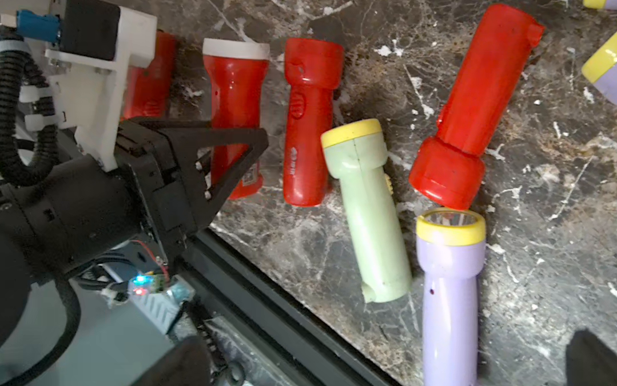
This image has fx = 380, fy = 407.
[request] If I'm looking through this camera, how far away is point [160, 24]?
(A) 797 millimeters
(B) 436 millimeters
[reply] B
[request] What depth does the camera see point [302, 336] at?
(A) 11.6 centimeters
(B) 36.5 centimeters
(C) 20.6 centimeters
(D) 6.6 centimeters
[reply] B
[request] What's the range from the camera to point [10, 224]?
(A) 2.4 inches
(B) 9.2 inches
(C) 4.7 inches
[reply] B
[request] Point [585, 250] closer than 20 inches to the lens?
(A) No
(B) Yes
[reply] B
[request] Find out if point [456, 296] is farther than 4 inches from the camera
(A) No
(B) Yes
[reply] B
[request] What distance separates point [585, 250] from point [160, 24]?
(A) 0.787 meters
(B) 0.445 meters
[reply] B
